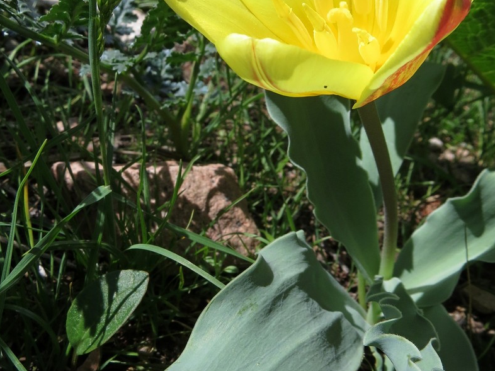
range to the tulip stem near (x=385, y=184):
22.8 cm.
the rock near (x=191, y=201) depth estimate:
27.3 cm.
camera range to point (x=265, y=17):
21.4 cm.
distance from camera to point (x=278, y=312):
20.9 cm.
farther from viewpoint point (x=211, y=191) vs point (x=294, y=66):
Point (x=211, y=191).
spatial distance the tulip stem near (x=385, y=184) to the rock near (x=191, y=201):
6.6 cm.
